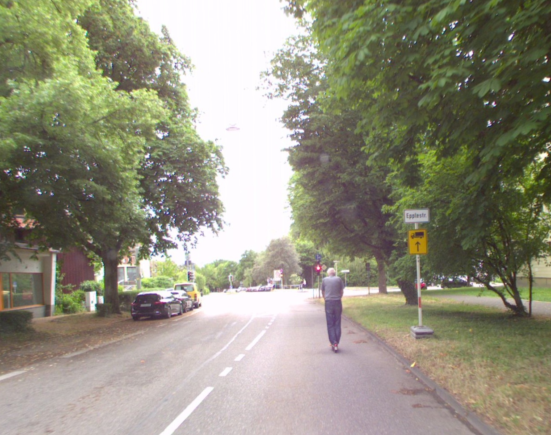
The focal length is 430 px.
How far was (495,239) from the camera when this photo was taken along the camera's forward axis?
47.2 feet

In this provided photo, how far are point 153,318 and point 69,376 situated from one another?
15723mm

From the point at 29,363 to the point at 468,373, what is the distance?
865cm

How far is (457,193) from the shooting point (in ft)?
40.2

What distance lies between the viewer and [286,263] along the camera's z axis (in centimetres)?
7921

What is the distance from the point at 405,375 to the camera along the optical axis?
6.63 metres

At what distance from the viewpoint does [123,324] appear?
1947cm

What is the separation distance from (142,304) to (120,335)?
7.36 metres

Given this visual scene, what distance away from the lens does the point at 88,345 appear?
11.8m

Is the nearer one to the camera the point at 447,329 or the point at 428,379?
the point at 428,379

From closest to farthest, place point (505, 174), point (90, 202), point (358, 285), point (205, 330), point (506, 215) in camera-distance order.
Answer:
point (505, 174)
point (506, 215)
point (205, 330)
point (90, 202)
point (358, 285)

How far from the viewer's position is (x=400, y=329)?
37.0 ft

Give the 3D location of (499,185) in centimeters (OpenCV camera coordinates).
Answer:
(649, -87, 1235)

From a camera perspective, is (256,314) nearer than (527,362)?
No

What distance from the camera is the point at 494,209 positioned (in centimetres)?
1072

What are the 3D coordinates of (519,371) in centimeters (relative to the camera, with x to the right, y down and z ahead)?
(328, 203, 538)

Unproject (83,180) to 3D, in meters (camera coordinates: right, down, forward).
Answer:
(-4.51, -0.81, 10.82)

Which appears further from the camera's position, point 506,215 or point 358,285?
point 358,285

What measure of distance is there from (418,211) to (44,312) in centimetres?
2417

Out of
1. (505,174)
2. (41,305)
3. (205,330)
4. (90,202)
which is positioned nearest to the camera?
(505,174)

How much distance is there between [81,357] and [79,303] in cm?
2252

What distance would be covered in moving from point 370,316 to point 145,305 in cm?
1135

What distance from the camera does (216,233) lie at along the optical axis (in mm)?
25494
